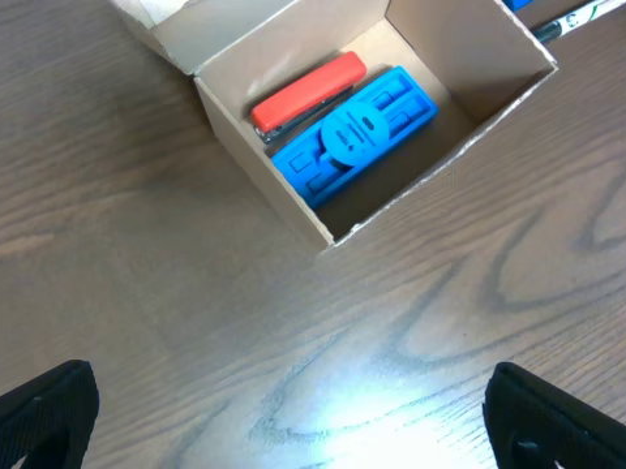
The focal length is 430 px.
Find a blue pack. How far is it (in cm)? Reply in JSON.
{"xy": [386, 111], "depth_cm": 34.2}
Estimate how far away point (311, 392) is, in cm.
33.1
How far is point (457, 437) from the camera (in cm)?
33.0
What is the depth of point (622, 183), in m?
0.365
